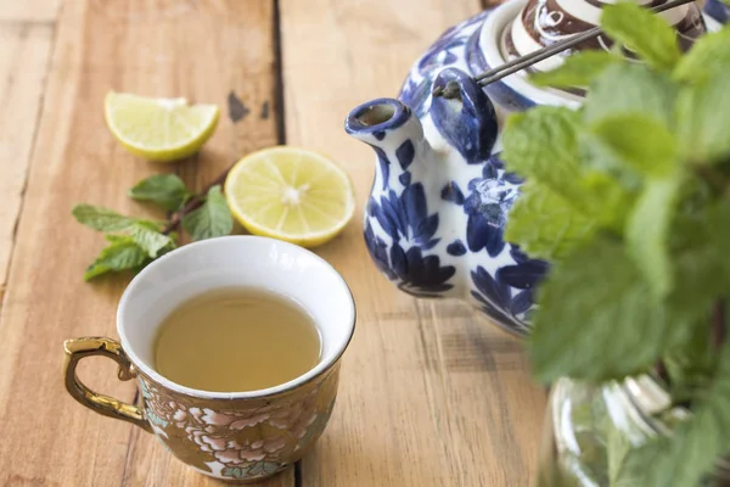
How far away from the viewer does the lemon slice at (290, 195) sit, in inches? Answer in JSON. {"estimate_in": 24.6}
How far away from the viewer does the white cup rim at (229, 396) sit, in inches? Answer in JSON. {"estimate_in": 18.5}
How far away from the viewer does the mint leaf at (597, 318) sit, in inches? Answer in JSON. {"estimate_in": 13.7}
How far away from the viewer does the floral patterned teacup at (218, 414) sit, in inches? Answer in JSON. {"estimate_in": 18.8}
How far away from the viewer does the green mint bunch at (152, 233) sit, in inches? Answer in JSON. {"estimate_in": 23.6}
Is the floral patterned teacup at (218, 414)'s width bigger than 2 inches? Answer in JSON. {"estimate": true}
